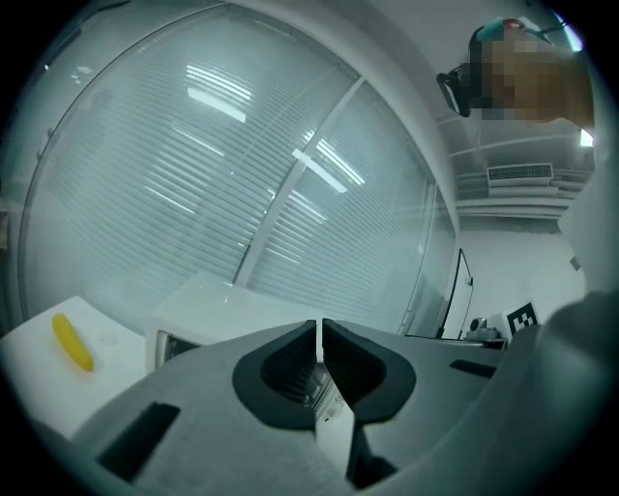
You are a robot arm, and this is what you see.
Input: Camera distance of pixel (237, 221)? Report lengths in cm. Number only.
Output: 34.9
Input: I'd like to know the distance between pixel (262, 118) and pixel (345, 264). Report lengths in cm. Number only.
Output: 56.6
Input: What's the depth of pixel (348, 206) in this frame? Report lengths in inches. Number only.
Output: 20.8
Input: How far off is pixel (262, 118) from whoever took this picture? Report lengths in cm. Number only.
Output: 33.8
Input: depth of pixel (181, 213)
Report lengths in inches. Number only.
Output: 10.9
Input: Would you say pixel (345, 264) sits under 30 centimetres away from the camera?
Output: No.
